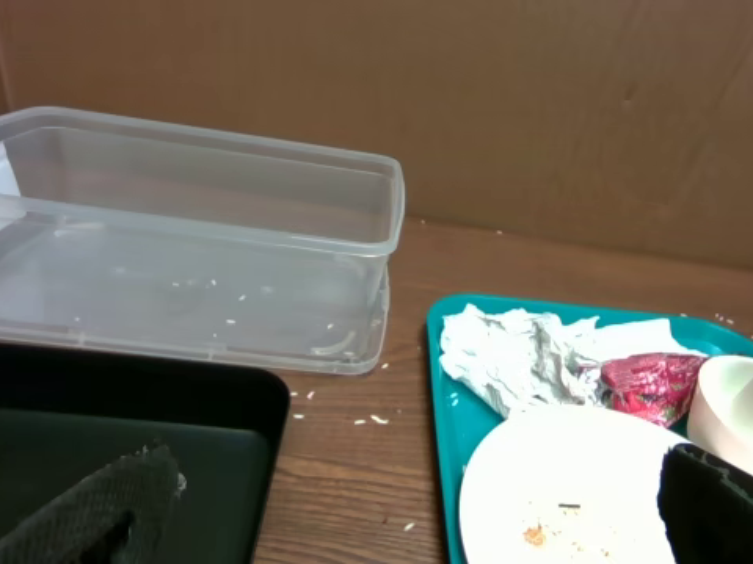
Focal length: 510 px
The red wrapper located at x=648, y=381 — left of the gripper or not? Nope
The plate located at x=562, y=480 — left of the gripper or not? Nope
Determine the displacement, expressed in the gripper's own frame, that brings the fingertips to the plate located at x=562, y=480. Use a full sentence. Move the gripper 0.083 meters to the right, 0.159 meters down and 0.143 meters forward.
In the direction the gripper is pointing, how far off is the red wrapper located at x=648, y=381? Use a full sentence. The fingertips would draw level with the red wrapper located at x=648, y=381 after a forward move of 0.213 meters.
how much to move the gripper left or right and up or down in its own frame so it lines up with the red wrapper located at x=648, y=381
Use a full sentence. The gripper should go 0.158 meters to the right and 0.142 meters down.
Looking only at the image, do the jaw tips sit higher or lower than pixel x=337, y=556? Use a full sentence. In the image, the jaw tips appear higher than pixel x=337, y=556.
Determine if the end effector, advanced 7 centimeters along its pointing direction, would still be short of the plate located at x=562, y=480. Yep
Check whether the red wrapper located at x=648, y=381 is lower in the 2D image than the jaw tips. Nope.
